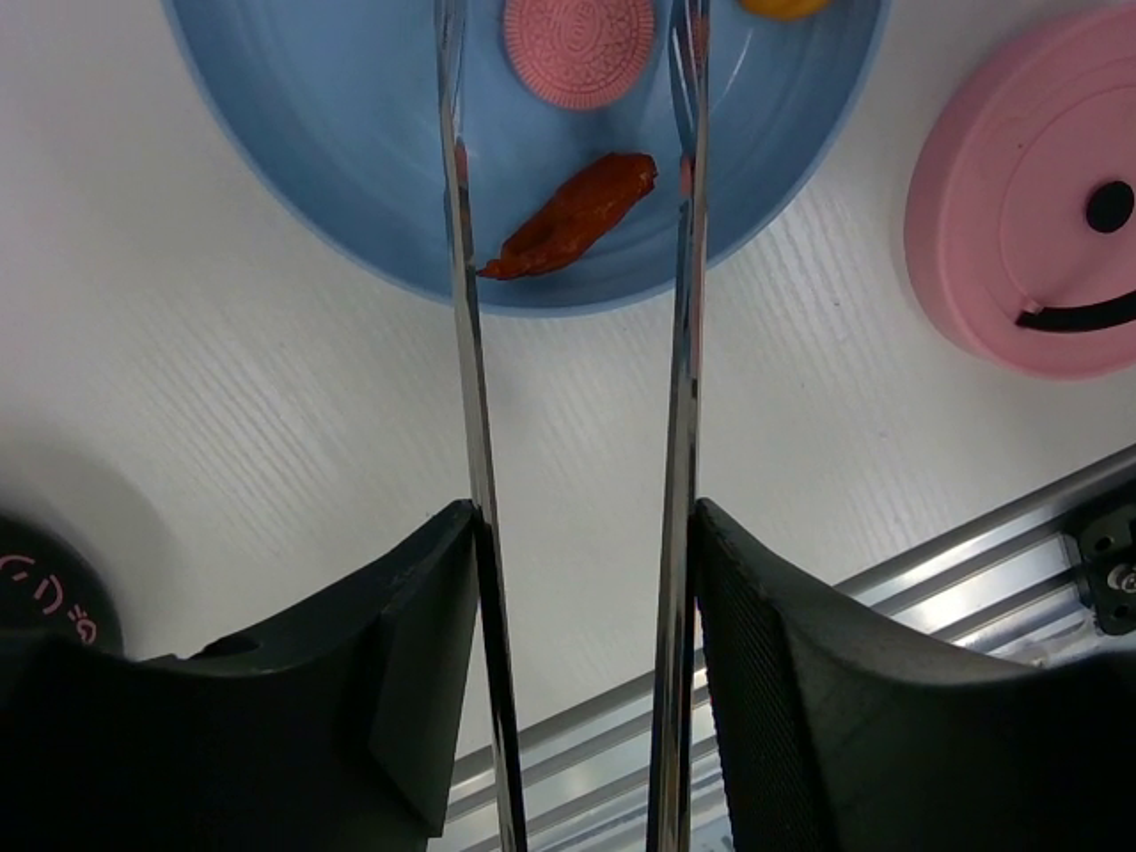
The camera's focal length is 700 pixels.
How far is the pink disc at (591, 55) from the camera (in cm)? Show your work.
Physical size: about 4.2 cm
Endpoints: (510, 55), (648, 55)
Size in the image = 648 - 510 = 138 px
Distance from the camera = focal length * physical size / size in the image = 700 * 4.2 / 138 = 21.3 cm
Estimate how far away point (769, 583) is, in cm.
9.7
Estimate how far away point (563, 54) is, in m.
0.205
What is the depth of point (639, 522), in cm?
28.0
